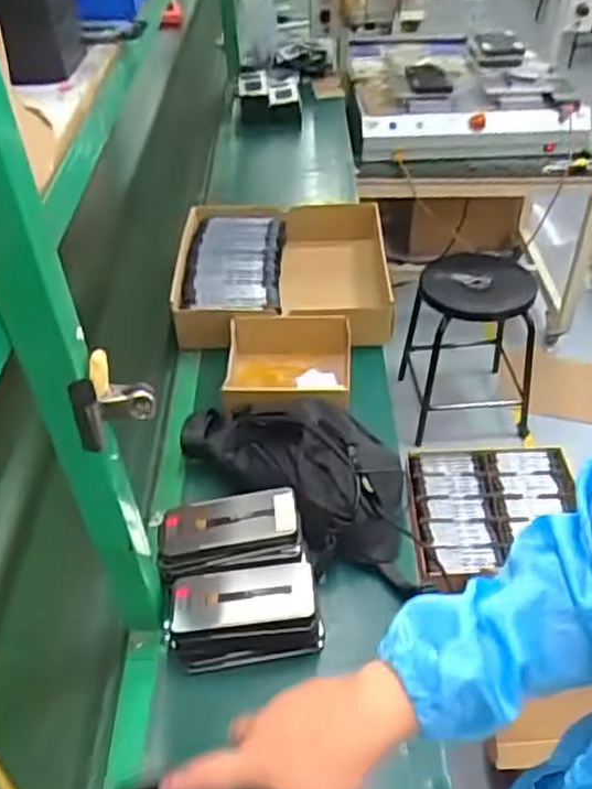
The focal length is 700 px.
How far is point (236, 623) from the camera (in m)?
0.75
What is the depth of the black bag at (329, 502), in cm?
90.1
